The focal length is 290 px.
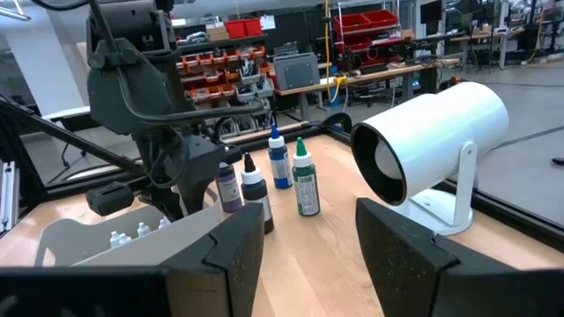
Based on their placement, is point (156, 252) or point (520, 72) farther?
point (520, 72)

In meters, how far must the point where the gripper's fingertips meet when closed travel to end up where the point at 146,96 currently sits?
0.20

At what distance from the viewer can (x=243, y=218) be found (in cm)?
8.4

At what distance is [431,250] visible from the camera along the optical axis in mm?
65

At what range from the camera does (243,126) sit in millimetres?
2202

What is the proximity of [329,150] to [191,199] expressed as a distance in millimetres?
404

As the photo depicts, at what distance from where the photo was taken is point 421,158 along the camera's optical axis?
288 millimetres

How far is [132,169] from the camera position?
0.67 m

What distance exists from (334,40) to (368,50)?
38.8cm

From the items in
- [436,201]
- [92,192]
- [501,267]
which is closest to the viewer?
[501,267]

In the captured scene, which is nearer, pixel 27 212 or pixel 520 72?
pixel 27 212

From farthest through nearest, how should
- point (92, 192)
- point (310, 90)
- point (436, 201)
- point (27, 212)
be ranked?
point (310, 90) → point (27, 212) → point (436, 201) → point (92, 192)

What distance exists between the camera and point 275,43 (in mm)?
3325

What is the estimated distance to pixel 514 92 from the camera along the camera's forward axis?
3.68 meters

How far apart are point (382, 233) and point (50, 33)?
16.479ft

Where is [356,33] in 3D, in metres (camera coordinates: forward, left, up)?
(3.157, -0.803, 1.392)

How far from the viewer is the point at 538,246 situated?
0.31 meters

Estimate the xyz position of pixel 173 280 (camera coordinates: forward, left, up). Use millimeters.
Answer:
(36, 14, -15)

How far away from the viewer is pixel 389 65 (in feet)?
9.24

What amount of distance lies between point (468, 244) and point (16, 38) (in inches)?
202.56

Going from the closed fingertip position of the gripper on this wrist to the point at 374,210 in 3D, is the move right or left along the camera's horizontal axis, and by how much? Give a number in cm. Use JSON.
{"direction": "right", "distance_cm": 1.9}

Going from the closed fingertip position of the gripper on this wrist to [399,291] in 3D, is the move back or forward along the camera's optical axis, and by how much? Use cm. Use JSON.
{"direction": "back", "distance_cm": 3.5}

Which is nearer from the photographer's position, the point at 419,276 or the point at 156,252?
the point at 419,276

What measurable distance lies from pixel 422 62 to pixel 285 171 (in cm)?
293.9

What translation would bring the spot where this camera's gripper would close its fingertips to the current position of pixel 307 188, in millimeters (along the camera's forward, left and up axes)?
(305, -23, -24)

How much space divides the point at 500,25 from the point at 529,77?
0.87m

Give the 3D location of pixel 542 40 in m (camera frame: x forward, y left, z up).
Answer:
(3.947, -3.598, 1.649)
